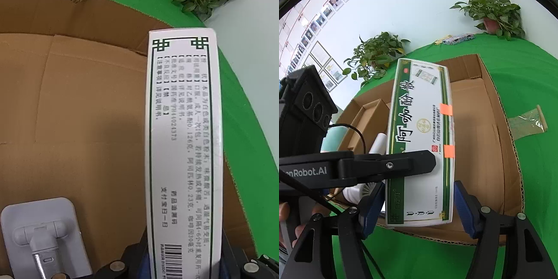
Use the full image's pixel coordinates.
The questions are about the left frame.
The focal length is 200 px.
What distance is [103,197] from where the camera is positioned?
0.198 metres

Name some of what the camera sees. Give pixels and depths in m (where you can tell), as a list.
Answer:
- open cardboard box [61, 123]: 0.213 m
- grey phone stand [45, 240]

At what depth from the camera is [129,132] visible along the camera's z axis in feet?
0.837

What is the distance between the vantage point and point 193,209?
0.081 meters

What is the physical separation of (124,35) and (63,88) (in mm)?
145

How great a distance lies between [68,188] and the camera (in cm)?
18.4

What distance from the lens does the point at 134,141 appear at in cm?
25.3

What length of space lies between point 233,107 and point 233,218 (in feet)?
1.267

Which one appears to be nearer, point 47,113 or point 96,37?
point 47,113

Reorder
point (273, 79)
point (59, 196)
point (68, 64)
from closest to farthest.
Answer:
point (59, 196), point (68, 64), point (273, 79)

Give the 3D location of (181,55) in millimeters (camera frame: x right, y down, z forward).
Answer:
(19, -43, 90)

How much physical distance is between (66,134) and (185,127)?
16.1cm

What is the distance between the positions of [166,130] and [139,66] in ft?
0.893

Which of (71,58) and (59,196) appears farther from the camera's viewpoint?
(71,58)

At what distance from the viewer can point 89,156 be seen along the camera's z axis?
21.2 centimetres

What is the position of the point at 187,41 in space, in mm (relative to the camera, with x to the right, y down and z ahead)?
(21, -51, 90)

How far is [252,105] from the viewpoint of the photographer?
557 millimetres

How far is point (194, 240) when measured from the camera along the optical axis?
0.079 m
